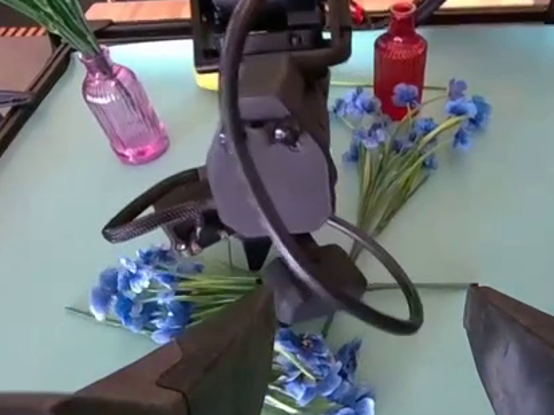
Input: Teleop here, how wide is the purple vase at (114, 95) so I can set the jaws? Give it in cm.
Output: About 5.7 centimeters across.
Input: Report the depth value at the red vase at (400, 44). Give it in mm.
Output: 467 millimeters from the camera.
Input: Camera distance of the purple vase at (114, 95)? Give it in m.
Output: Looks like 0.448 meters.
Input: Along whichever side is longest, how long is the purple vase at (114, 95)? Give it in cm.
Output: Probably 12.3 centimeters.
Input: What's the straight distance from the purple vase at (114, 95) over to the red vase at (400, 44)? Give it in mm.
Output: Roughly 307 millimeters in a straight line.
